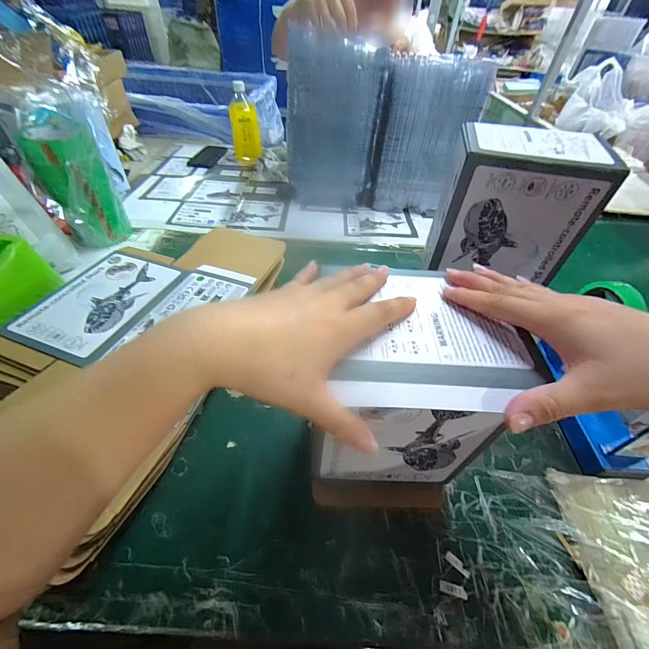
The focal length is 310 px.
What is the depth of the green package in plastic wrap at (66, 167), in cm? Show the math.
Opposite edges: (37, 104), (108, 247)
True size across the view: about 29.7 cm
Apparent size = sqrt((108 - 37)^2 + (247 - 104)^2) = 160 px
Distance = focal length * true size / apparent size = 310 * 29.7 / 160 = 57.5 cm
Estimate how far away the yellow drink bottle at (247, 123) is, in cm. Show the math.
Opposite edges: (238, 80), (250, 166)
True size across the view: about 25.9 cm
Apparent size = sqrt((250 - 238)^2 + (166 - 80)^2) = 87 px
Distance = focal length * true size / apparent size = 310 * 25.9 / 87 = 92.3 cm
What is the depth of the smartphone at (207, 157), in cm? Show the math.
Opposite edges: (187, 165), (227, 148)
True size across the view: about 14.2 cm
Apparent size = sqrt((227 - 187)^2 + (165 - 148)^2) = 43 px
Distance = focal length * true size / apparent size = 310 * 14.2 / 43 = 102.4 cm
